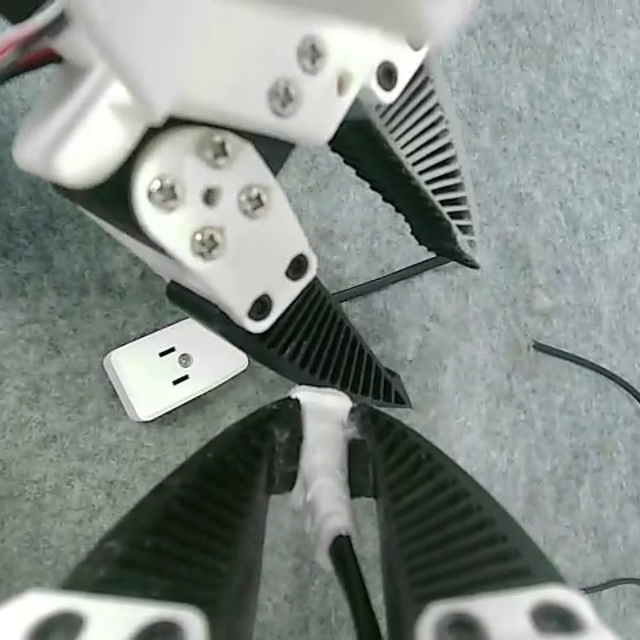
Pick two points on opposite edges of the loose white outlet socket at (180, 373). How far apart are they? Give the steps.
True span ≈ 2.9 cm
Opposite edges: (159, 331), (193, 399)
Span in pixels = √((193 - 159)² + (399 - 331)²) = 76 px
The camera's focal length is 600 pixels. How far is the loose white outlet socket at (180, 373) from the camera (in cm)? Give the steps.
Distance = focal length × true span / span in pixels = 600 × 2.9 / 76 = 22.9 cm
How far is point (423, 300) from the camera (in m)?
0.314
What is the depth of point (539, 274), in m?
0.356
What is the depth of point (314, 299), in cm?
13.4
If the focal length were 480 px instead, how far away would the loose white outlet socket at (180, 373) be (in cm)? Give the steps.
Distance = focal length × true span / span in pixels = 480 × 2.9 / 76 = 18.3 cm
